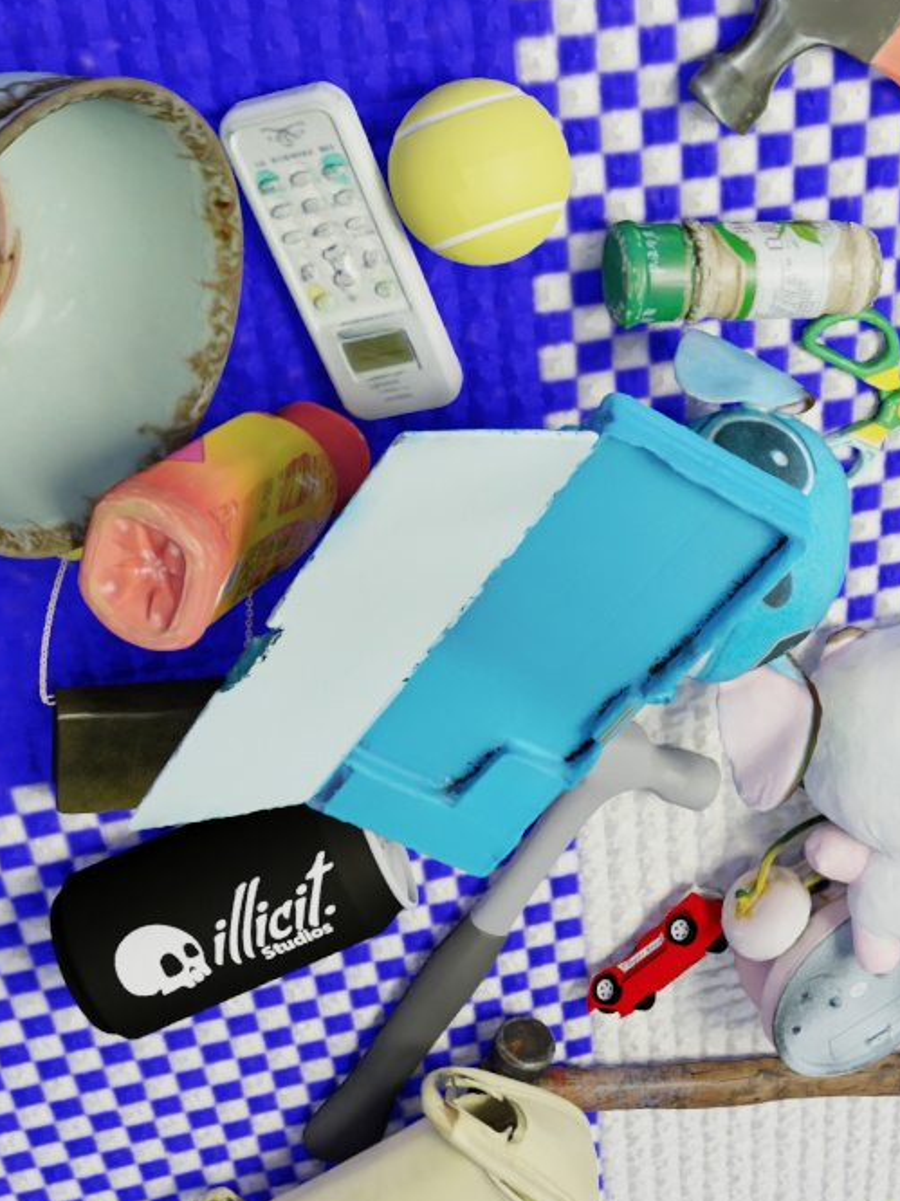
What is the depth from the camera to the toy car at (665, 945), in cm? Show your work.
Edge pixels: (588, 1005), (722, 901)
Physical size parallel to the image plane ≈ 9.0 cm
Apparent size = sqrt((722 - 588)^2 + (1005 - 901)^2) = 170 px
Focal length ≈ 1650 px
Depth = focal length * physical size / apparent size = 1650 * 9.0 / 170 = 87.4 cm
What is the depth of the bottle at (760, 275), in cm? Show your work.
Edge pixels: (602, 275), (883, 273)
Physical size parallel to the image plane ≈ 11.2 cm
Apparent size = sqrt((883 - 602)^2 + (275 - 273)^2) = 281 px
Depth = focal length * physical size / apparent size = 1650 * 11.2 / 281 = 65.8 cm
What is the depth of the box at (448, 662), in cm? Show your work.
Edge pixels: (134, 826), (673, 421)
Physical size parallel to the image plane ≈ 25.5 cm
Apparent size = sqrt((673 - 134)^2 + (826 - 421)^2) = 674 px
Depth = focal length * physical size / apparent size = 1650 * 25.5 / 674 = 62.4 cm
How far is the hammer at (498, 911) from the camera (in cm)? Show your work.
Edge pixels: (699, 752), (306, 1151)
Physical size parallel to the image plane ≈ 28.3 cm
Apparent size = sqrt((699 - 306)^2 + (1151 - 752)^2) = 560 px
Depth = focal length * physical size / apparent size = 1650 * 28.3 / 560 = 83.4 cm
